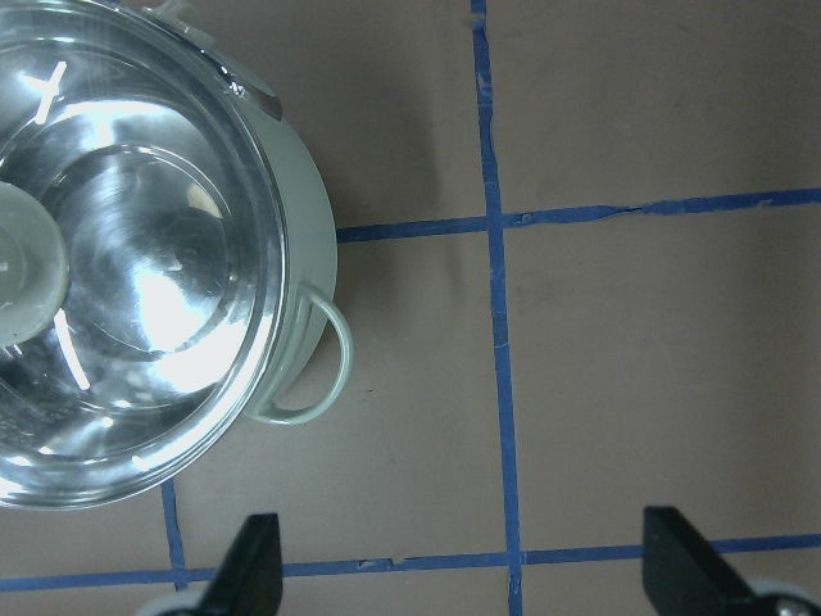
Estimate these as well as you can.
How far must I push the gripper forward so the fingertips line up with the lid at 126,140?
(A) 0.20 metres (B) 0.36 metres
A
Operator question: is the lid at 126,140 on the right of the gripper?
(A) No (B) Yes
A
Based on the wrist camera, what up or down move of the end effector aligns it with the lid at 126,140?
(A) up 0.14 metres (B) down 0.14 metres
A
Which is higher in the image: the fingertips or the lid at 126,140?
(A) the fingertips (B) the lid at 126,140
B
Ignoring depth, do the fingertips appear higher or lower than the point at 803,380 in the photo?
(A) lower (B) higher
A
